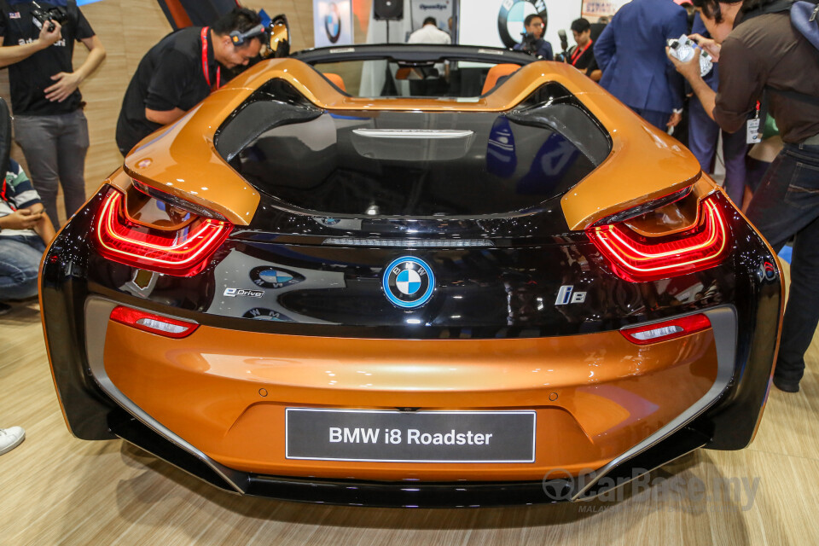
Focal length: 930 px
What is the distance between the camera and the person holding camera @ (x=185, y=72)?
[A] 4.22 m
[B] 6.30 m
[A]
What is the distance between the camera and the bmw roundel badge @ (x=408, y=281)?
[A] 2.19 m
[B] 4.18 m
[A]
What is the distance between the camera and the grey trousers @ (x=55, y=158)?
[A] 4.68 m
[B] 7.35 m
[A]
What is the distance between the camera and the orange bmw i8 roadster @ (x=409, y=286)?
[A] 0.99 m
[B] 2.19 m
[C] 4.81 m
[B]
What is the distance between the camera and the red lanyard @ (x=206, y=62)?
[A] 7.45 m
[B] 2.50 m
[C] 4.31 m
[C]
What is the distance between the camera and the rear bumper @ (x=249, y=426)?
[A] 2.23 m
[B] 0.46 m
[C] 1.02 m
[A]
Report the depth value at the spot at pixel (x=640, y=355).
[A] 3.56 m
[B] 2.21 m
[B]
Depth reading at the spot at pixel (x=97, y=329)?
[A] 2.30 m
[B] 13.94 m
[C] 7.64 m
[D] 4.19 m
[A]
